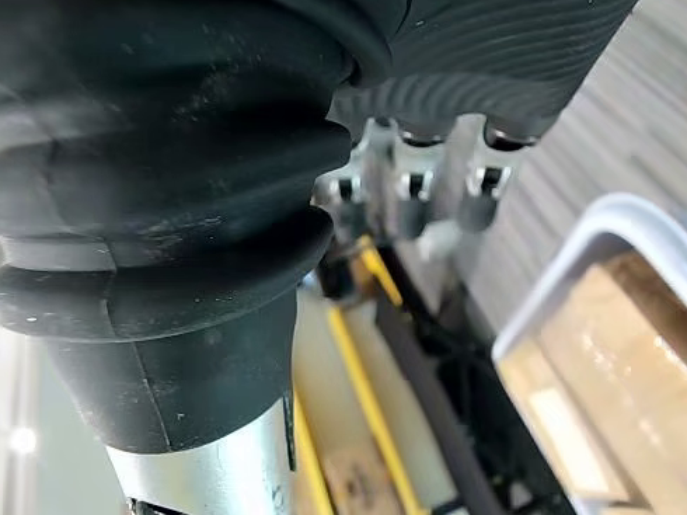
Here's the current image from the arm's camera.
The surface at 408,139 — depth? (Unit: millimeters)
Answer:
around 140 millimeters
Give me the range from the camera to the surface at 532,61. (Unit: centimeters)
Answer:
around 7.5 centimeters
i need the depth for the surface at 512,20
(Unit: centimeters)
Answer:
around 6.7 centimeters
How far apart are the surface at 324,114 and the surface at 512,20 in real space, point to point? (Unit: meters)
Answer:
around 0.032 meters
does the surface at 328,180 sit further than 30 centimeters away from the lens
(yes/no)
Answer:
no
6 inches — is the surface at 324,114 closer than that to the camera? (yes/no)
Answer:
yes
